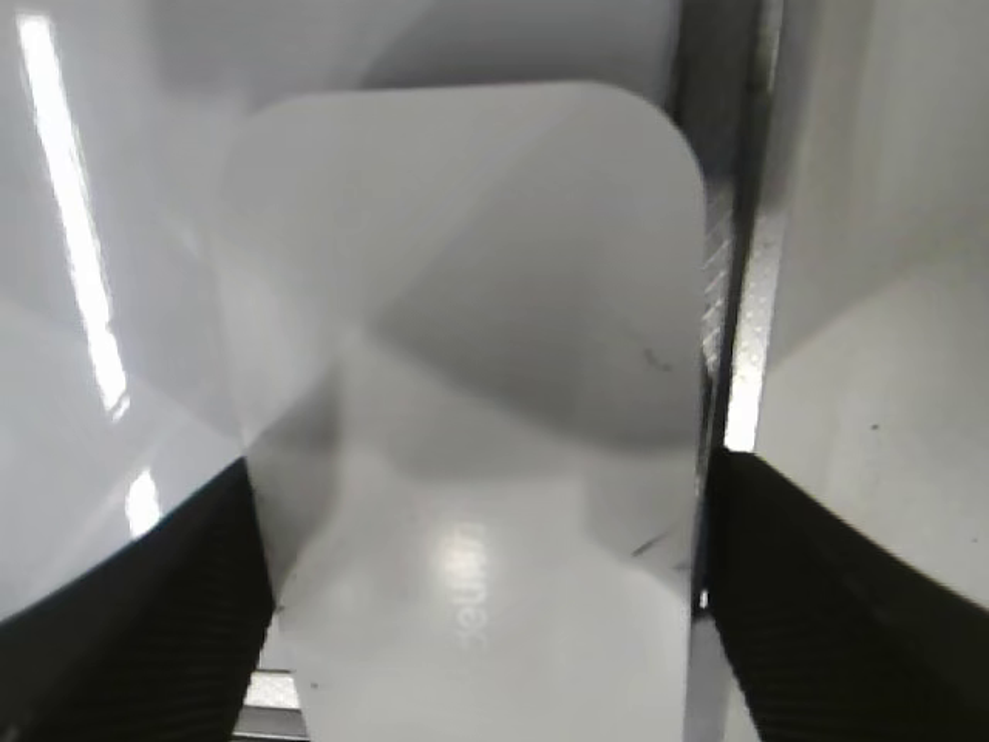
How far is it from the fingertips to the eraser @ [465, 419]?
2.6 cm
